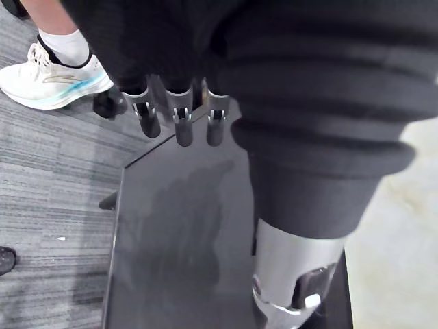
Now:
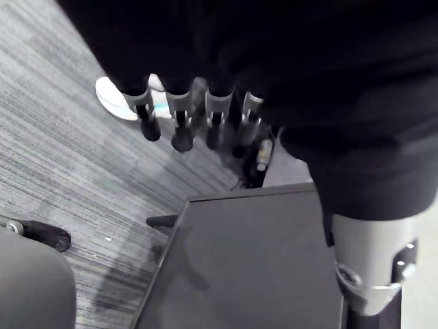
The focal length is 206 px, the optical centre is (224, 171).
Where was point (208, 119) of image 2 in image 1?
moved
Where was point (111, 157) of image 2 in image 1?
[21, 151]
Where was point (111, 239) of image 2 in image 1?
[65, 238]
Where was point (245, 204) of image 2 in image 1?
[166, 148]
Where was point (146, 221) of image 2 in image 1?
[99, 205]
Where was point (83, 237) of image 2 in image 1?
[30, 246]
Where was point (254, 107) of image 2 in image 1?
on the gripper
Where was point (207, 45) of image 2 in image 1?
on the gripper
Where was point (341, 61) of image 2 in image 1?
on the gripper
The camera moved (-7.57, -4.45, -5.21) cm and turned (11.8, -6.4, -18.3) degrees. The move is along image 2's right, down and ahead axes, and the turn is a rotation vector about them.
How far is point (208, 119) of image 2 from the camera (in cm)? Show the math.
Same point in image 1: it moved, so can't triangulate
Depth by eye ≈ 15.4 cm
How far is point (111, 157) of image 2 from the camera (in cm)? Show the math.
Same point in image 1: (21, 151)
Lens distortion: small
With the camera's turn undone = (21, 151) rotated by (-11.8, 6.4, 18.3) degrees = (74, 140)
Shift in x = 74 − 111 = -37 px
Pixels from centre = 74 − 224 = -150 px
Depth = (focal length × move right − pixels from centre × move ahead) / shift = (206 × (-7.57) − (-150) × (-5.21)) / (-37) = (-1559.42 − 781.5) / (-37) = -2340.92 / (-37) = 63.3 cm
